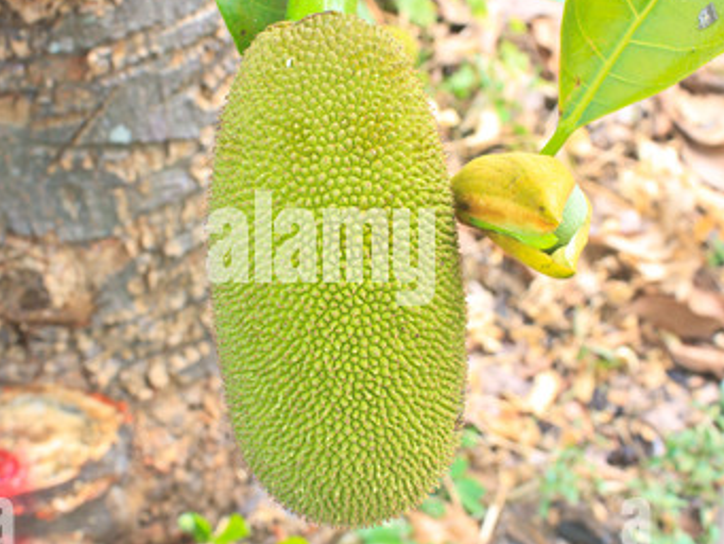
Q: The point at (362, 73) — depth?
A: roughly 732 mm
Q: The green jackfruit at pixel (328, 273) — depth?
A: roughly 720 mm
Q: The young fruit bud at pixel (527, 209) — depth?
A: roughly 712 mm
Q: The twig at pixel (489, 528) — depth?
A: roughly 1355 mm
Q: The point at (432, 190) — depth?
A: roughly 741 mm
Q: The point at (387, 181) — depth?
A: roughly 723 mm
